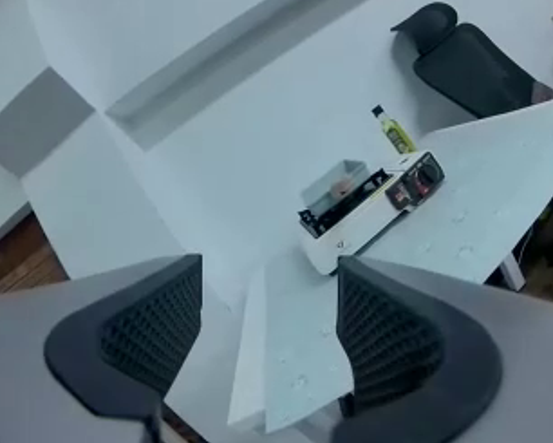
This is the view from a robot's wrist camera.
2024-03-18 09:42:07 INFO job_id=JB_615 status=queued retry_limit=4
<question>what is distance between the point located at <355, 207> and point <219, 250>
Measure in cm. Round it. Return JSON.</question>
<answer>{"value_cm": 57}</answer>
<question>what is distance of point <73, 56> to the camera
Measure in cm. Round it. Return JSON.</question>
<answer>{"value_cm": 67}</answer>
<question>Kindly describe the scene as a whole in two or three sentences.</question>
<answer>The scene is viewed at a tilt from behind two dark, textured gripper fingers in a room with pale walls. A white appliance with a dark panel and a knob stands on a light-coloured table, near a dark-capped bottle of yellowish liquid and a translucent container. A black chair with a headrest is visible in the upper right.</answer>
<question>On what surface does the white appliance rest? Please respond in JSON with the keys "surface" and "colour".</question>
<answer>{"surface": "table", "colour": "pale, whitish"}</answer>
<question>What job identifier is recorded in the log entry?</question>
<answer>The job identifier is JB_615.</answer>
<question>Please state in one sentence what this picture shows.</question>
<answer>The picture shows a tilted view past two dark gripper fingers towards a pale table holding a white appliance with a dark control panel, with a bottle of yellowish liquid beside it and a black chair in the background.</answer>
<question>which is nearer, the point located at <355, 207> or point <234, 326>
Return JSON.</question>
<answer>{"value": "point located at <355, 207>"}</answer>
